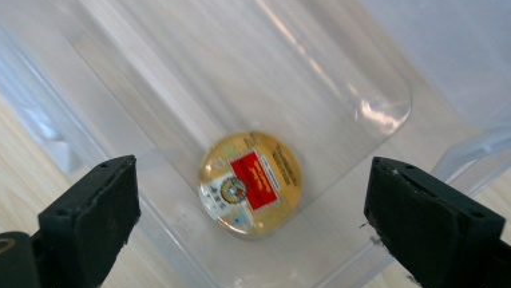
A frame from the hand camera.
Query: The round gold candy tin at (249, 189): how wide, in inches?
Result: It's about 2.7 inches across.
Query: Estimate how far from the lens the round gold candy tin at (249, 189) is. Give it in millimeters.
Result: 192 millimeters from the camera.
